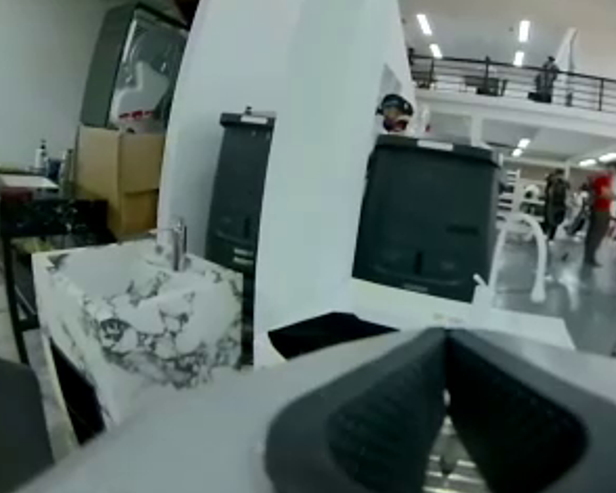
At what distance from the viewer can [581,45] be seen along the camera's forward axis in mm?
3634

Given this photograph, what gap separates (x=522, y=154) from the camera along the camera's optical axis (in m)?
4.975

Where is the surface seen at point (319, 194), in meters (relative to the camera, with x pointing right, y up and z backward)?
(0.028, 0.144, -0.894)

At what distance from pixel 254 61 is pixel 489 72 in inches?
219.72

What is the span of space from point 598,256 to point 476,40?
4.880m

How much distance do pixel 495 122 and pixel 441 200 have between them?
18.222 feet

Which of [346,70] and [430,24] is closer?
[346,70]

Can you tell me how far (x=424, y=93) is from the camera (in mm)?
5581

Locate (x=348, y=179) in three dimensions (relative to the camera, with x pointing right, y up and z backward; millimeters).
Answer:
(119, 204, -969)

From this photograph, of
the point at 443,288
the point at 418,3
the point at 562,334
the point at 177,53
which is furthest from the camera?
the point at 418,3

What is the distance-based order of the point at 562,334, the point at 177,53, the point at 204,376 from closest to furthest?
1. the point at 562,334
2. the point at 204,376
3. the point at 177,53

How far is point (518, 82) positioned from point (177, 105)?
6.166 m

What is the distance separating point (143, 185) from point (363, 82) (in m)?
1.204

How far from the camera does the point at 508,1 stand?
12.847ft

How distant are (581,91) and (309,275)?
667.5cm

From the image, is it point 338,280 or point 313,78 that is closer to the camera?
point 313,78

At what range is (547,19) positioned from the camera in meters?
3.675

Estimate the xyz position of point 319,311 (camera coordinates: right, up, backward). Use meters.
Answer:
(0.028, -0.182, -0.928)

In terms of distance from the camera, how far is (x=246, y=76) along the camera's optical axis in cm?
169.4

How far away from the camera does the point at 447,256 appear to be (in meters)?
1.135

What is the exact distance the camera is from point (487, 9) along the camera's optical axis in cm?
420.2

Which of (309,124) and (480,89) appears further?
(480,89)

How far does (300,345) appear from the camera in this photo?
0.686 meters
